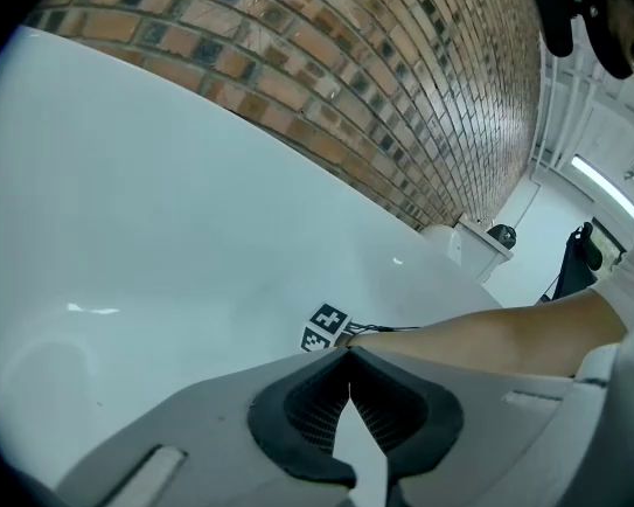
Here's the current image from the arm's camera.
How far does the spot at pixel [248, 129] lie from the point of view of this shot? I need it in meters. The camera is 0.271 m from the spot at pixel [248, 129].
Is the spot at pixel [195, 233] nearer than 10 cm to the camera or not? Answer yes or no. no
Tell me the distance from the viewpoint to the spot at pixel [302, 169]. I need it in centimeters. Depth: 35.9 cm.
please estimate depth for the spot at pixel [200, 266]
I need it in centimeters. Its depth is about 33.7 cm.
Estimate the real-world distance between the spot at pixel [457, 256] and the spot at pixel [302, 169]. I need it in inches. 33.3 in or so.
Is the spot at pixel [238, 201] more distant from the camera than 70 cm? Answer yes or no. no
